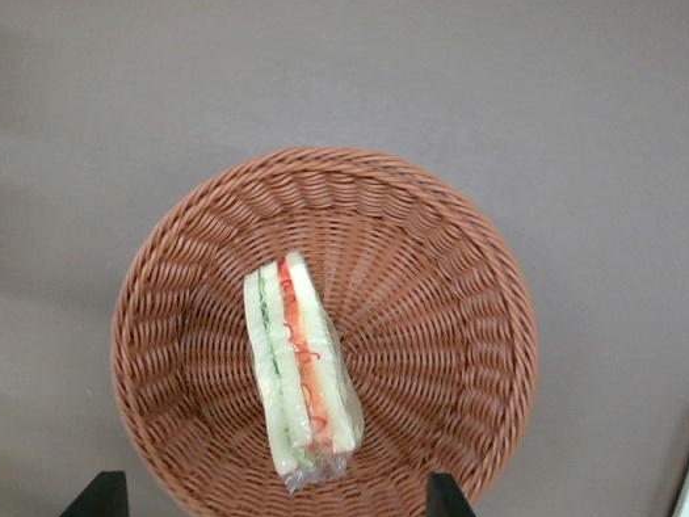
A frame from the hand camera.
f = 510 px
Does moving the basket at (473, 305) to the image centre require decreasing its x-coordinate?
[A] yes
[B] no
A
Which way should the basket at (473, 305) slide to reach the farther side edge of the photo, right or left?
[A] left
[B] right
A
